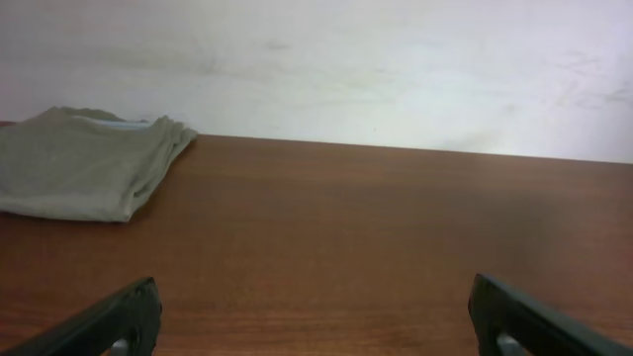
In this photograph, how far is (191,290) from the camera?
29.8 centimetres

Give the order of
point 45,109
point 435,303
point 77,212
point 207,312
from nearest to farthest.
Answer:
point 207,312 < point 435,303 < point 77,212 < point 45,109

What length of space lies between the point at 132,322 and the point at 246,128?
561 mm

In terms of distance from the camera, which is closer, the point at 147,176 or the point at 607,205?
the point at 147,176

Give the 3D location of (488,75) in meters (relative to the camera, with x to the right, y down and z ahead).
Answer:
(0.314, -0.191, 0.590)

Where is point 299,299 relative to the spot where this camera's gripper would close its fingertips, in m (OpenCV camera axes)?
(-0.017, 0.079, 0.206)

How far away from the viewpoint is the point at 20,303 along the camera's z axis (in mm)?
268

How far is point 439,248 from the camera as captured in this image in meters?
0.38

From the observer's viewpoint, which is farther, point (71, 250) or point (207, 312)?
point (71, 250)

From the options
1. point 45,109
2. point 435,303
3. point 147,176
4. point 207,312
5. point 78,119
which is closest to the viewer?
point 207,312

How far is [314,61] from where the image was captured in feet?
1.85

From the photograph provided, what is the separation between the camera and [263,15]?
52.5 centimetres

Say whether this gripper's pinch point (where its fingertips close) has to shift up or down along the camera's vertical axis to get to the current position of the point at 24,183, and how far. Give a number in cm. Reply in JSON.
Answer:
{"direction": "up", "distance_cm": 2.8}

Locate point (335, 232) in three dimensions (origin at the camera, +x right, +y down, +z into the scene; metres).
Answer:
(0.021, 0.066, 0.391)

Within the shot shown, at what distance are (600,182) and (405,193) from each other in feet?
1.35

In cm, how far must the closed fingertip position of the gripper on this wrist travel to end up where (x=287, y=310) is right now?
21.5

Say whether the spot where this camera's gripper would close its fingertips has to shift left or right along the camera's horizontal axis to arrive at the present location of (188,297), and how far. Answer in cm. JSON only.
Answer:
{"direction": "left", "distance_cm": 11.7}

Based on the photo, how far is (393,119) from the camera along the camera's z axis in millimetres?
623

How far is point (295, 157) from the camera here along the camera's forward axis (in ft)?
1.82

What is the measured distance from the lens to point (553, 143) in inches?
26.20

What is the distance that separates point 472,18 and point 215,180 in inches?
19.71

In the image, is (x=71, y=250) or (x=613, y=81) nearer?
(x=71, y=250)

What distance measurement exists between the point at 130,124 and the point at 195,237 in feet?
0.97

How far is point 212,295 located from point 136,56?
458 millimetres

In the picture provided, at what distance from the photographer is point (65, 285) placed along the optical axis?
0.941 feet

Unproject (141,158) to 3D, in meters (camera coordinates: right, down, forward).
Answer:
(-0.235, -0.027, 0.426)

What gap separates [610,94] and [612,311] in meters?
0.50
